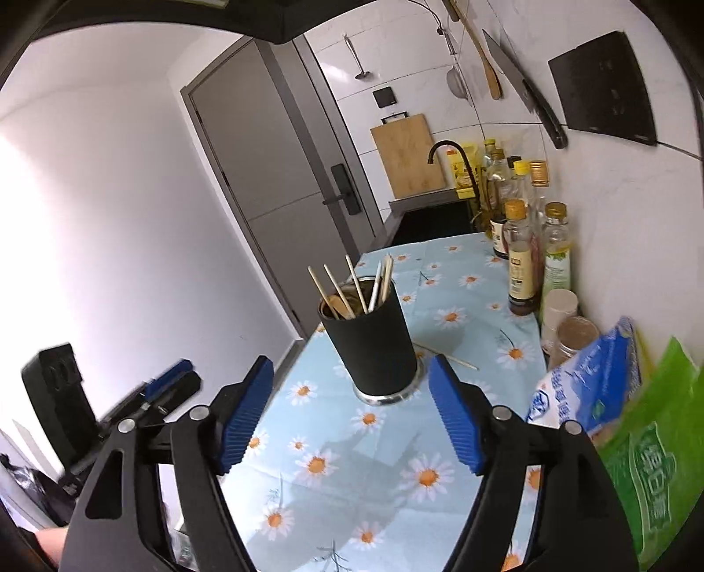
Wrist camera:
1. Not the pixel distance, the real one: how far is pixel (462, 127) from pixel (218, 263)? [m] Round it. Tell me briefly.
1.6 m or so.
2. please estimate depth for pixel (195, 278)
[m] Round it. Tell me briefly.
About 1.4 m.
3. Could you work out the distance between pixel (357, 199) and pixel (195, 278)? [m] Round it. Tell me briefly.
About 1.0 m.
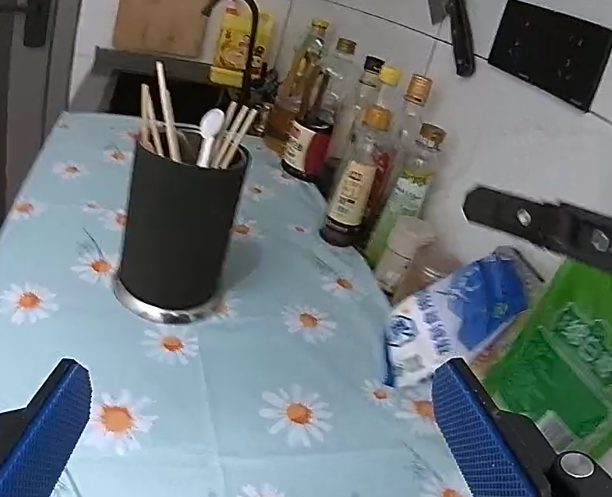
4. Not the pixel distance, the real one: how far is pixel (156, 425) from pixel (76, 279)? [m] Round it. Tell me briefly.
0.2 m or so.
5. please estimate depth for pixel (76, 279)
[m] Round it. Tell me briefly.
About 0.5 m.
6. Could you work out the distance between pixel (366, 300) and pixel (279, 4)? [m] Round it. Tell me briefly.
About 1.1 m.
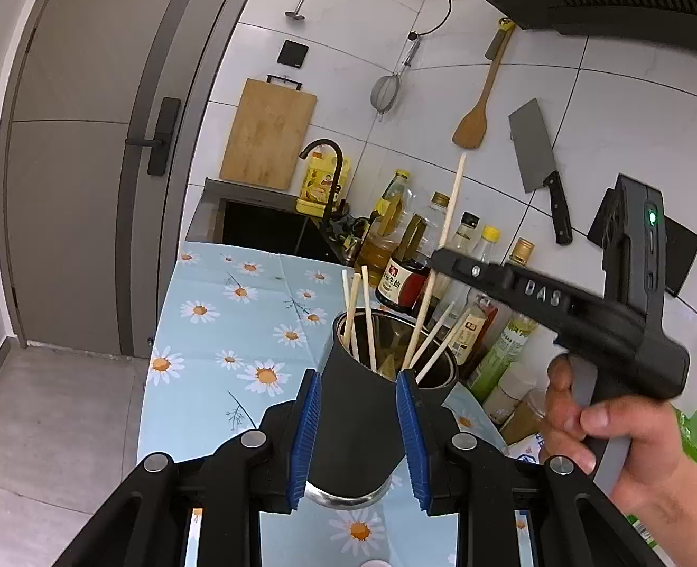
7. Not the pixel distance, the real one: how far is pixel (140, 235) from pixel (613, 390)? [m] Round it. Tell me briefly.
1.4 m or so.
8. please estimate depth for pixel (343, 252)
[m] Round it. Tell me briefly.
About 0.9 m.
9. Could you work out the distance between pixel (330, 327) and pixel (200, 135)? [m] Round it. Tell me briefly.
About 0.9 m.
